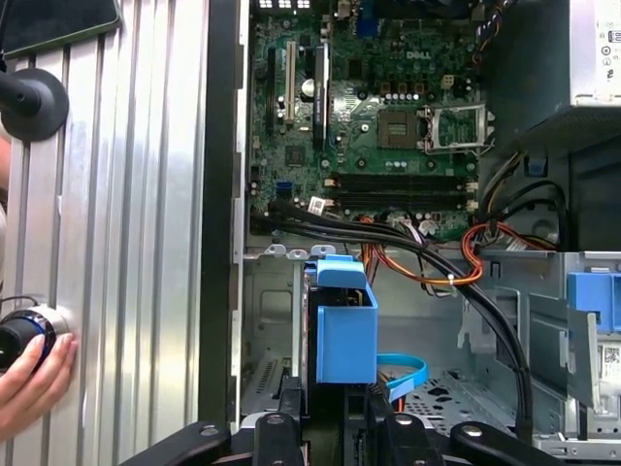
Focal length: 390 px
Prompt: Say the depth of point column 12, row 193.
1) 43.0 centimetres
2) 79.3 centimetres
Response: 1

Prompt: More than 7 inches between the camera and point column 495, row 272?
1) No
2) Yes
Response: 2

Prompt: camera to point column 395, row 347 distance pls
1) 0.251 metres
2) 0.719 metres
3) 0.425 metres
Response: 3

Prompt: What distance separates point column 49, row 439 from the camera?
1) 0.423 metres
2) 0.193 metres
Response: 1

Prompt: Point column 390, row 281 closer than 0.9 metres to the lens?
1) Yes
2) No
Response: 1

